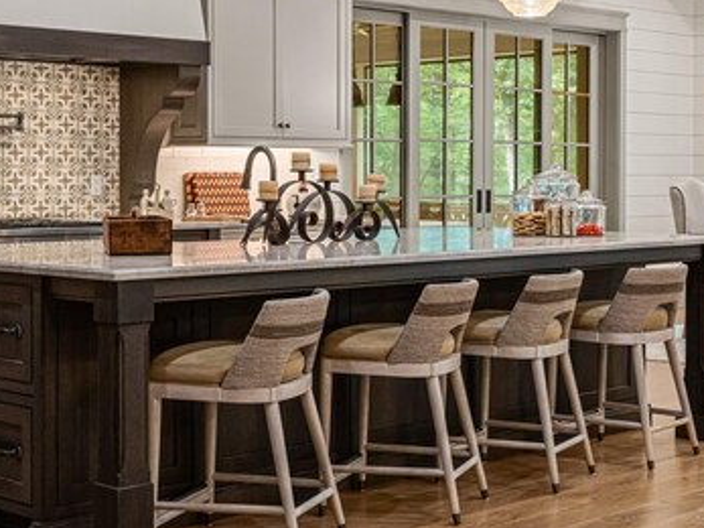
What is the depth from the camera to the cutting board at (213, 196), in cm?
791.0
